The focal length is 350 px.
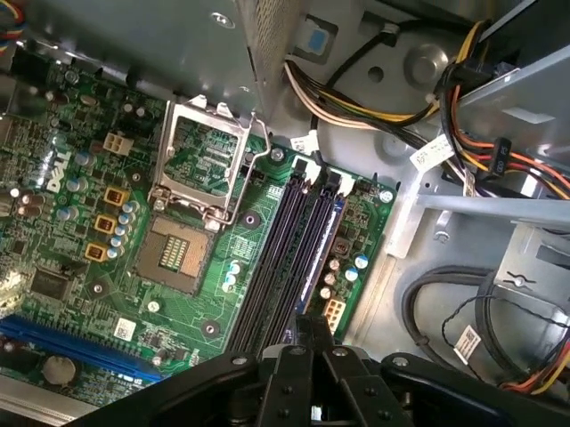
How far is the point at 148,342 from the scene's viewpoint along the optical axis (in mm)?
225

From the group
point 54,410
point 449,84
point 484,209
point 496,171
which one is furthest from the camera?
point 54,410

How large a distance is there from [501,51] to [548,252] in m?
0.10

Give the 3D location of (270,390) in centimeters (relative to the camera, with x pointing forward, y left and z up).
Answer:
(8.8, 0.4, -4.4)

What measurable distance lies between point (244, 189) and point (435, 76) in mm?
144

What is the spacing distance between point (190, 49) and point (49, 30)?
0.11 meters

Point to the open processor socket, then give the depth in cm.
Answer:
(182, 249), 22.0 cm

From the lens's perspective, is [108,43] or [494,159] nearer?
[108,43]

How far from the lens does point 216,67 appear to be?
0.430 ft

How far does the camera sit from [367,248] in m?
0.22

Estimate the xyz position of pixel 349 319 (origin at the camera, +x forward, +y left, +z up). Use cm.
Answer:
(23.7, -4.3, -6.9)

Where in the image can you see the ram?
[326, 232]

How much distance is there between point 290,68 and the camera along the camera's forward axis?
0.651 ft

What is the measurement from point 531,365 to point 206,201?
24.6 cm

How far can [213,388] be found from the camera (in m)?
0.09

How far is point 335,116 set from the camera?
214 millimetres

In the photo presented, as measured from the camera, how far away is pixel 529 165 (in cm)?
20.2

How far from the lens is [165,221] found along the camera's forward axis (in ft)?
0.71

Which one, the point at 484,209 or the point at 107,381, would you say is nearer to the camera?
the point at 484,209
